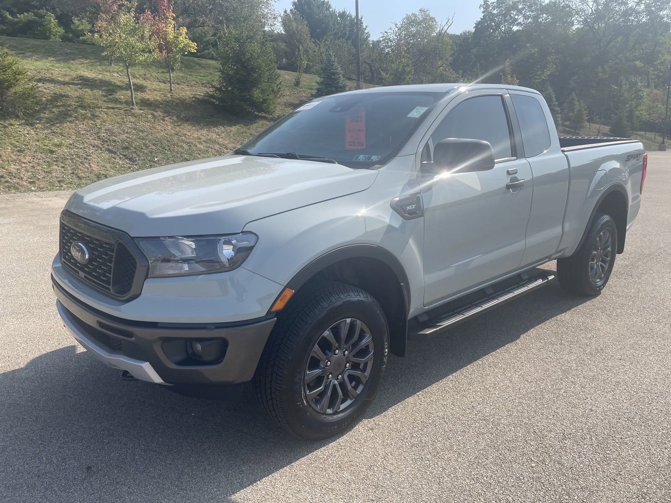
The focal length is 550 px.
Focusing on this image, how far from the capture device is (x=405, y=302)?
10.7 feet

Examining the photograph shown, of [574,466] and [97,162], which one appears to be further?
[97,162]

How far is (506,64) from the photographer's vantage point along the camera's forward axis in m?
61.3

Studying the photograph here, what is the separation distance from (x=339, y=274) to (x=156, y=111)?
1936 centimetres

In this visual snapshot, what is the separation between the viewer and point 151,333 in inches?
98.1

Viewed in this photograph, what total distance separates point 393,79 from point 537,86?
1052 inches

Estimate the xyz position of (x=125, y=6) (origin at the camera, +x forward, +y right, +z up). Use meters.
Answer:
(23.95, -9.09, 10.60)

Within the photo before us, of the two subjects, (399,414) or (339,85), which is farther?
(339,85)

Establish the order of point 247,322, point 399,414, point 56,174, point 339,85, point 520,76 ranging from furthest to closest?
point 520,76
point 339,85
point 56,174
point 399,414
point 247,322

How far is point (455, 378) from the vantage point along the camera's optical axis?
148 inches

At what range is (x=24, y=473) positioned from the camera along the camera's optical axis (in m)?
2.70

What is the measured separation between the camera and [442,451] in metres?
2.92

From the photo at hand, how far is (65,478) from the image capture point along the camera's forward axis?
8.75 feet

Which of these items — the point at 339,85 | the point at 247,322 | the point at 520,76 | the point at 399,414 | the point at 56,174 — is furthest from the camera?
the point at 520,76

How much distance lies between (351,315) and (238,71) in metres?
21.1

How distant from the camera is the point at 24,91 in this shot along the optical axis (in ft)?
54.1

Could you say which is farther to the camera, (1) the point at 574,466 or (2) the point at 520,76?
(2) the point at 520,76

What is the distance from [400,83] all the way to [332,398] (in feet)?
131

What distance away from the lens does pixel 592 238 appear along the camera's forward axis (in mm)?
4996

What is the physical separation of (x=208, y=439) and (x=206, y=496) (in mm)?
491

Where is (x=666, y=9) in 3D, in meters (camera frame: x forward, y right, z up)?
(64.56, 38.65, 28.23)

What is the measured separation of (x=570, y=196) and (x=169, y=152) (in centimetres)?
1510

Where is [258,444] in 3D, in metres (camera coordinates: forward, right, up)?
(3.00, -0.42, -1.05)
